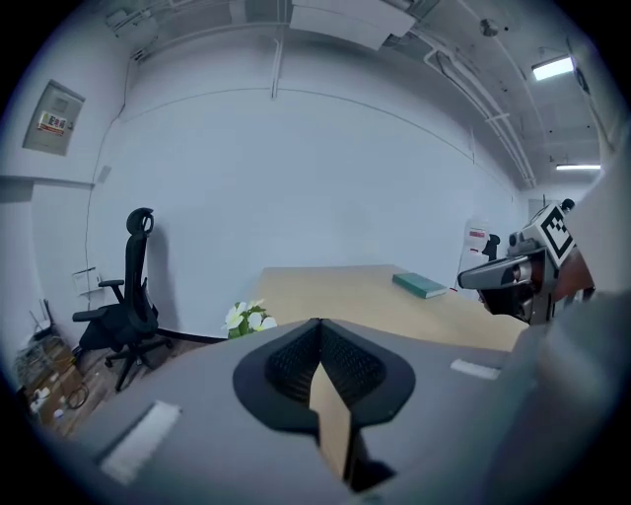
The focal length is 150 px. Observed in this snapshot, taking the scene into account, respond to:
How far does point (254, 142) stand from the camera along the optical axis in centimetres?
83.0

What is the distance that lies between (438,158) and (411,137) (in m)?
0.41

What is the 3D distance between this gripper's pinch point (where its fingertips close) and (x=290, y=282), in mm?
652

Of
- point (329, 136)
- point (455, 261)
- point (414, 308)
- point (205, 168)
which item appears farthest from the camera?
point (455, 261)

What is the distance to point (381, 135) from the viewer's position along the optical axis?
39.33 inches

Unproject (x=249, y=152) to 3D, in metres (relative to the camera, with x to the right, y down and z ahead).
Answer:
(-0.452, -0.656, 0.838)

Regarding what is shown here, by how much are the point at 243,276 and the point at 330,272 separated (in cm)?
61.1

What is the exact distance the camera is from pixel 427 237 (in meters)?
1.28

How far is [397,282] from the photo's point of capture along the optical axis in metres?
0.75

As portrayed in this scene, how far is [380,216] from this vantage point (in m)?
1.12

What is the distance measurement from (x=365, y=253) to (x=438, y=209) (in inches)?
38.32

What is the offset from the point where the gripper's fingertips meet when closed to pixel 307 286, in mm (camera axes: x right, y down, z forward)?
(-59, 116, 585)

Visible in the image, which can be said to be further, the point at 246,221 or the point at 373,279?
the point at 246,221

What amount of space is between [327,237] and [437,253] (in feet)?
4.12

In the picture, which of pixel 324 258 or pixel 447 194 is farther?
pixel 447 194

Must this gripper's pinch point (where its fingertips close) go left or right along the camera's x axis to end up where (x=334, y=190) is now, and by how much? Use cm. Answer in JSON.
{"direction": "right", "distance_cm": 11.0}

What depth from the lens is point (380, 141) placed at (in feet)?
3.31

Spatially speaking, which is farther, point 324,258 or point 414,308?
point 324,258

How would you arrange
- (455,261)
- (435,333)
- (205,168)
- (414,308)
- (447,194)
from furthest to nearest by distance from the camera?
(455,261)
(447,194)
(205,168)
(414,308)
(435,333)

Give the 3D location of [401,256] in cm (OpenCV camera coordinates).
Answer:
(75.4, 5.4, 124.2)

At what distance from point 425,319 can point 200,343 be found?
157.4 cm

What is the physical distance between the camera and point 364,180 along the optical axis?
1.04 m

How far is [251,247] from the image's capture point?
95.8cm

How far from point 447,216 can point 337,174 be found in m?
1.32

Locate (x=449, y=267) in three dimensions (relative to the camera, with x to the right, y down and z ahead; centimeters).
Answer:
(158.3, 20.4, 145.9)

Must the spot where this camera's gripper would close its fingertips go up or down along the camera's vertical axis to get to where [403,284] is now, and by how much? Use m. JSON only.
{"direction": "down", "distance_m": 0.122}

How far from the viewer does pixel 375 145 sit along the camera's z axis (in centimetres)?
100.5
